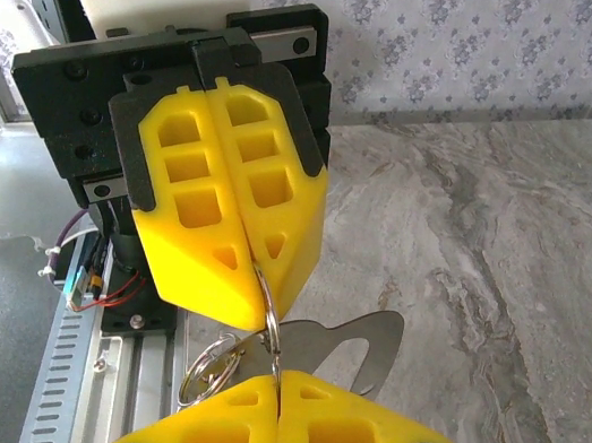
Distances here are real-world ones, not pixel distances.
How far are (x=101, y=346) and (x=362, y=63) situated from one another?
21.62 inches

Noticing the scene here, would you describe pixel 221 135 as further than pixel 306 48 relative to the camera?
No

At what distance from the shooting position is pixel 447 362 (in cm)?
41.5

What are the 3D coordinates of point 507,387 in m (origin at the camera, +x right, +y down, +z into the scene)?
(0.190, 0.149, 0.401)

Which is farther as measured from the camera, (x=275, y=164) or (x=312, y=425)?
(x=275, y=164)

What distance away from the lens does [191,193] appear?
0.108 metres

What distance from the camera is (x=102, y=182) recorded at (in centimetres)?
16.0

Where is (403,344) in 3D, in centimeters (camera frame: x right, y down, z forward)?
(10.2, 11.8, 42.6)

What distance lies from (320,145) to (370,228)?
1.222 ft

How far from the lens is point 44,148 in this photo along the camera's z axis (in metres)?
0.608

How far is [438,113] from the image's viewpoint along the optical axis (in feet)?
2.578

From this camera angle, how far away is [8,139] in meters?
0.618

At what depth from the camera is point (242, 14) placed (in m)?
0.151

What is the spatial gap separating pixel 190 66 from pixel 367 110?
656 millimetres

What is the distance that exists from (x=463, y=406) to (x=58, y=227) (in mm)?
465

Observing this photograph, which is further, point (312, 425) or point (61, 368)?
point (61, 368)

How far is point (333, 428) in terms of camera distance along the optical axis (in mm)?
72
